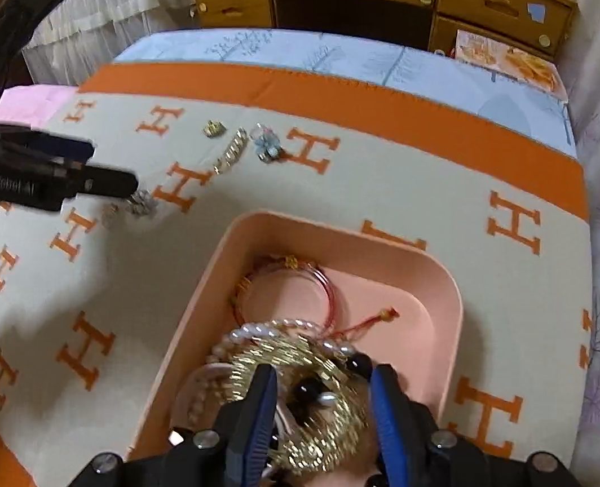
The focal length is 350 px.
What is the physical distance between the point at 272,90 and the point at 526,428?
1.178 feet

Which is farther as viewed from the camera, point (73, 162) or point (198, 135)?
point (198, 135)

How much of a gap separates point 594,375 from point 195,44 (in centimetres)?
68.6

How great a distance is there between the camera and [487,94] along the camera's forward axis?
31.4 centimetres

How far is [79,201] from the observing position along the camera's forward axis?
282 millimetres

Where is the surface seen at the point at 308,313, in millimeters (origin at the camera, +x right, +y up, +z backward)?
(5, -41, -200)

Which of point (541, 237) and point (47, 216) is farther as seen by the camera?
point (47, 216)

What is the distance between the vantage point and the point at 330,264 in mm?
207

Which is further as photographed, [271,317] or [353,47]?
[353,47]

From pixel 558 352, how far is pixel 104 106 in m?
0.53

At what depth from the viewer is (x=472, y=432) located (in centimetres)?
15.4

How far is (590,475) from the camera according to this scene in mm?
151

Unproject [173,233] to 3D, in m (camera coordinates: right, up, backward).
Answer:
(-0.094, 0.009, -0.246)

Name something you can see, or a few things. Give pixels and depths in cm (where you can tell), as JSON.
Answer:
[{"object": "red string bracelet", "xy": [285, 284]}, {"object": "gold chain", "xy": [316, 403]}, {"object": "pink tray", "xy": [441, 302], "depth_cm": 17.1}]

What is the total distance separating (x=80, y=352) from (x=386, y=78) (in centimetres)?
37.7

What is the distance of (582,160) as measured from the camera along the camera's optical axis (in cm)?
42.3

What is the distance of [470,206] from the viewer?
0.766ft

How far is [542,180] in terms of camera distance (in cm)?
24.3
